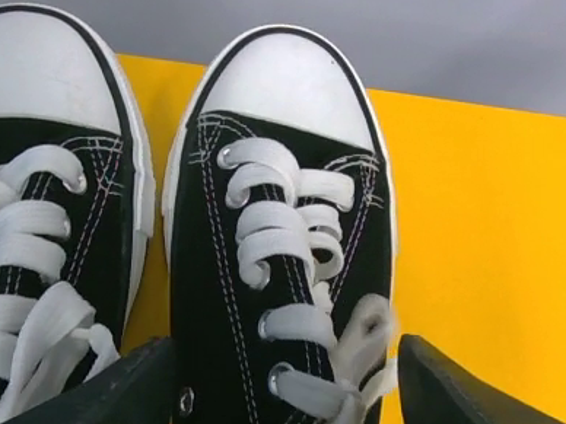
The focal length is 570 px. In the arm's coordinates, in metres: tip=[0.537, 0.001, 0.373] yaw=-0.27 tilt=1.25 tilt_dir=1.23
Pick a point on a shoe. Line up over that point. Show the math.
Shoe: pixel (12, 217)
Where the gripper would land: (283, 351)
Offset right in the image ≈ -0.072 m
Offset up in the image ≈ 0.033 m
Image right, in the arm's axes = (cos(yaw), sin(yaw)) = (cos(-0.27), sin(-0.27)) = (0.964, -0.267)
Image up, in the arm's axes = (-sin(yaw), cos(yaw)) = (0.267, 0.964)
Move = offset right · image right + offset up · image up = -0.072 · (0.964, -0.267) + 0.033 · (0.267, 0.964) = (-0.061, 0.051) m
New position = tip + move = (0.537, 0.001) + (-0.061, 0.051) = (0.476, 0.052) m
Length of the move = √((-0.061)² + 0.051²) = 0.080 m
Lined up before the move (within 0.02 m)? 0.080 ≥ 0.02, so no
